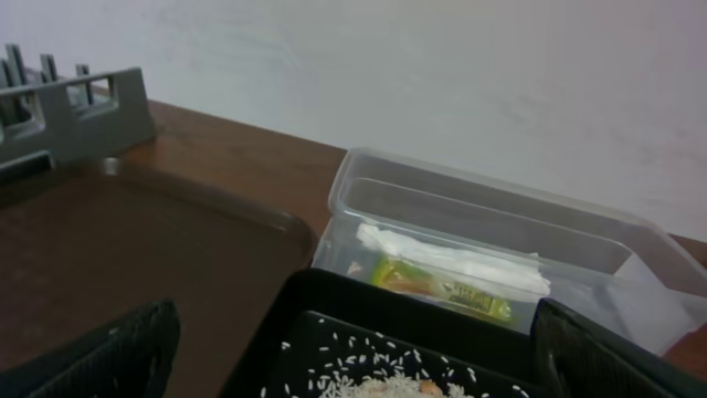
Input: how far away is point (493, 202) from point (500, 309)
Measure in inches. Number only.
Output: 4.4
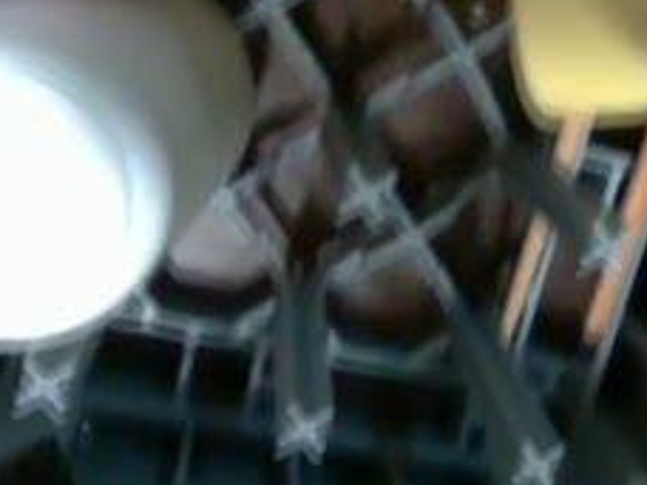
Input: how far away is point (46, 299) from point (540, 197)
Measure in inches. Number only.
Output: 4.7
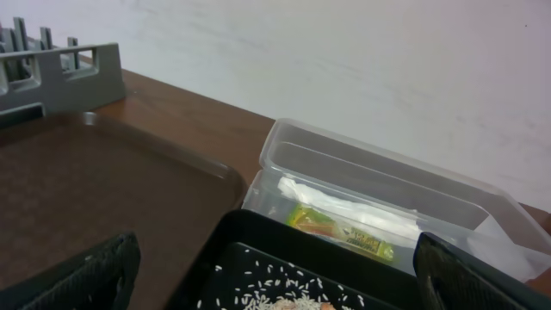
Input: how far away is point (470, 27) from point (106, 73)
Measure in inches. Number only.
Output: 25.0
